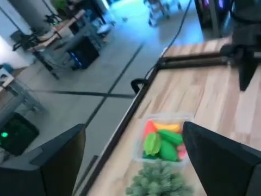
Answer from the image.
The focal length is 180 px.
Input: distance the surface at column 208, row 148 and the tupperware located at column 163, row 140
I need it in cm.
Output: approx. 47.9 cm
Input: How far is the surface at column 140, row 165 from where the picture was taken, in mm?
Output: approx. 568 mm
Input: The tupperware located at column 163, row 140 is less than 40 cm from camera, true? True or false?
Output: false
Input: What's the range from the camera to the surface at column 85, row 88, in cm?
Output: approx. 301.3 cm
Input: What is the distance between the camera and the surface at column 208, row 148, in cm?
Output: approx. 8.2 cm
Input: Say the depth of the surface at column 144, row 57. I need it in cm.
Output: approx. 281.9 cm
